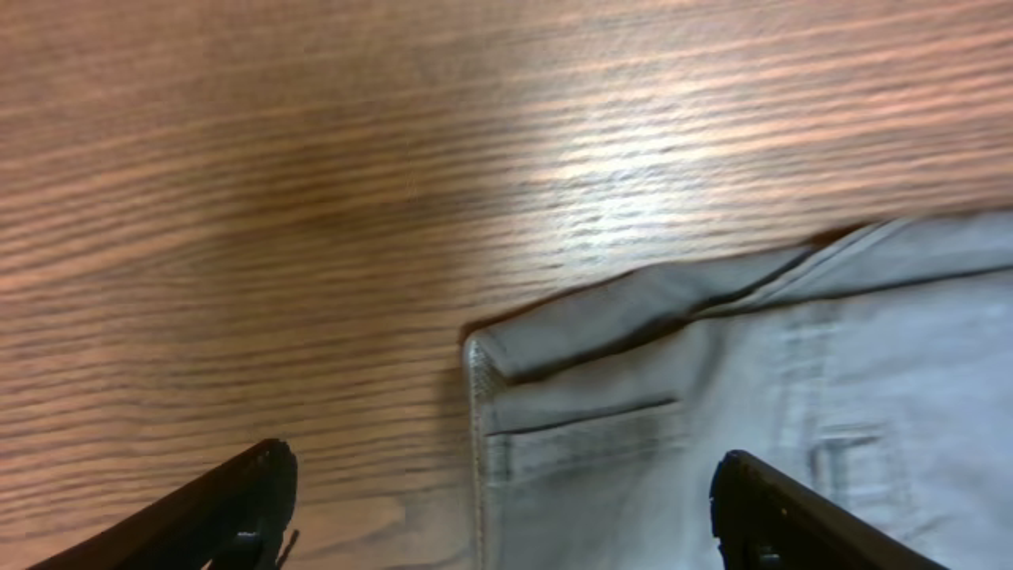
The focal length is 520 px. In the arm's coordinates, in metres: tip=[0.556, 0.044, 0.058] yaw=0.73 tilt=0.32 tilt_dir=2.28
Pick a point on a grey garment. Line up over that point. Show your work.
Grey garment: pixel (817, 357)
Where the gripper would land: (504, 372)
Offset right in the picture ≈ 0.094 m
Offset up in the picture ≈ 0.005 m
Picture right, in the arm's axes = (cos(yaw), sin(yaw)) = (cos(0.73), sin(0.73)) = (0.745, 0.667)
Picture up, in the arm's axes = (-sin(yaw), cos(yaw)) = (-0.667, 0.745)
Move = offset right × picture right + offset up × picture up = 0.094 × (0.745, 0.667) + 0.005 × (-0.667, 0.745) = (0.067, 0.066) m
Target = tip + move = (0.556, 0.044) + (0.067, 0.066) = (0.623, 0.110) m
Length of the move = √(0.067² + 0.066²) = 0.094 m
Lined up before moving (within 0.02 m)? 0.094 ≥ 0.02, so no
